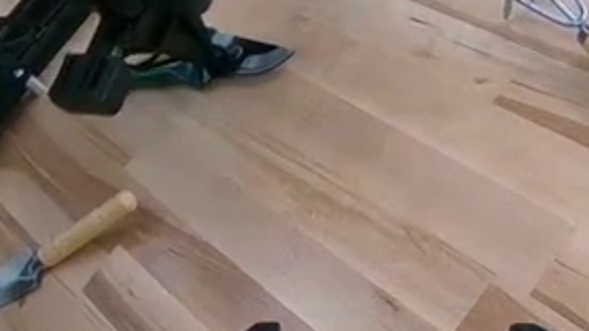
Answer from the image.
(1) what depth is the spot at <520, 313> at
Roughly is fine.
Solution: Roughly 339 mm.
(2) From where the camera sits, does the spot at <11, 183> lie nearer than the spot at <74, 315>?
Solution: Nope.
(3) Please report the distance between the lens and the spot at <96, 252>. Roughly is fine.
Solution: Roughly 505 mm.
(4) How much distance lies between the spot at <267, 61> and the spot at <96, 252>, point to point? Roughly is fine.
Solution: Roughly 194 mm.
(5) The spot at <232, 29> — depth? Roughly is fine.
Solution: Roughly 554 mm.
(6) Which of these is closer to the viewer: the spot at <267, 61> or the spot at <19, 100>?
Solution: The spot at <267, 61>.
